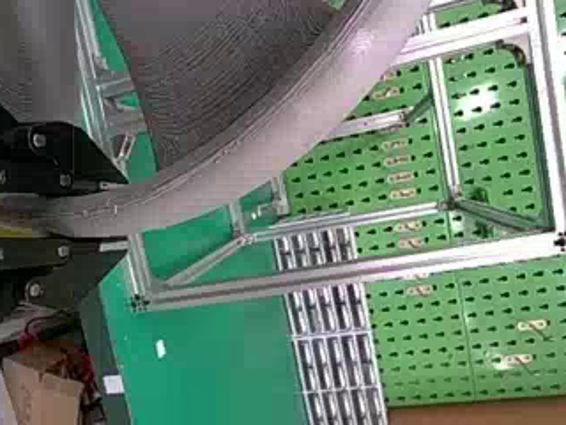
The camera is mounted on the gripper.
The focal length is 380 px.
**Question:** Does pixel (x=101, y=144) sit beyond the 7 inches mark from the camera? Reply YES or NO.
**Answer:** YES

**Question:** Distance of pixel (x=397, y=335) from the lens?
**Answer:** about 47.2 inches

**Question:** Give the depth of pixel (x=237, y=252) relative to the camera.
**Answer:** about 32.5 inches

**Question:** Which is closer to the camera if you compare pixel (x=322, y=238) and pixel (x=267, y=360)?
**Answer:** pixel (x=267, y=360)

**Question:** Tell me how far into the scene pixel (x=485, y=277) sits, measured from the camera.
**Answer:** about 44.6 inches

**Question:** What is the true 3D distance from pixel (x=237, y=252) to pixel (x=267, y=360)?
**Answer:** about 10.2 inches

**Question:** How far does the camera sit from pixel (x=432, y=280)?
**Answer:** about 45.7 inches

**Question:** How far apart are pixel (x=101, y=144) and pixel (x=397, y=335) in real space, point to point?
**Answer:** about 42.3 inches

